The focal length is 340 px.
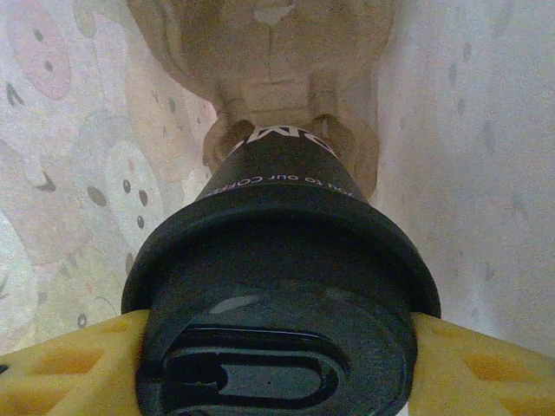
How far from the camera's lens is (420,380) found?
0.267ft

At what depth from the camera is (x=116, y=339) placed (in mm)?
75

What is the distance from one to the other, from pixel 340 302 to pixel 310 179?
3.5 centimetres

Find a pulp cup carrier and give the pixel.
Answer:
[269, 69]

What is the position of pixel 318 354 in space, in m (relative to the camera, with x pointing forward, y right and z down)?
(0.073, 0.009, 0.032)

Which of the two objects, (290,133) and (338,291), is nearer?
(338,291)

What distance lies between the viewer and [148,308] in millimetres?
90

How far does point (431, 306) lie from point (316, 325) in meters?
0.04

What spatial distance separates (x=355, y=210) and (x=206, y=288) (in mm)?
36

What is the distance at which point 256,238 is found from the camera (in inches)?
2.91

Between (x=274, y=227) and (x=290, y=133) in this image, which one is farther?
(x=290, y=133)

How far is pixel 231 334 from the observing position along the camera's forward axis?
73mm

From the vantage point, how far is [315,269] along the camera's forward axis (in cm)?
6.8

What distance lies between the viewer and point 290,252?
7.1 centimetres

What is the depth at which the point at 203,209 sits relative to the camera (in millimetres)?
78

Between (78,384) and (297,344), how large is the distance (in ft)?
0.14

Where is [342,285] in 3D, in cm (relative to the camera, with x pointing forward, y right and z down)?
(6.7, 1.3, 1.5)

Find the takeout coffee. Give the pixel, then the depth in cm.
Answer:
(286, 251), 7.1 cm
